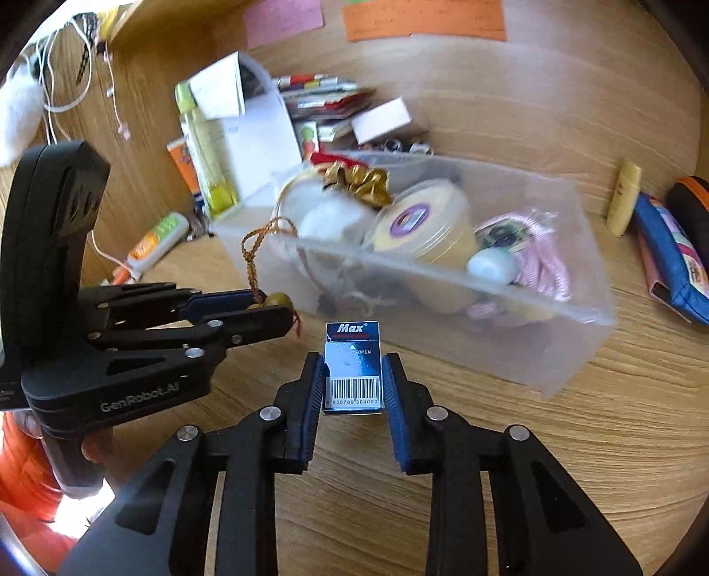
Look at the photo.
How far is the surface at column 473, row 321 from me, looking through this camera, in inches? 4.8
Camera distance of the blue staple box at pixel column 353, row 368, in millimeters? 121
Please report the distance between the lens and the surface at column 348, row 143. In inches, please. 11.7
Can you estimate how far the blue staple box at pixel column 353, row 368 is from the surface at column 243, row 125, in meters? 0.328
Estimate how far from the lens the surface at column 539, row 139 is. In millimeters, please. 241
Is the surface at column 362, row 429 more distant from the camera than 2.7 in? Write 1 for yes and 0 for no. 1
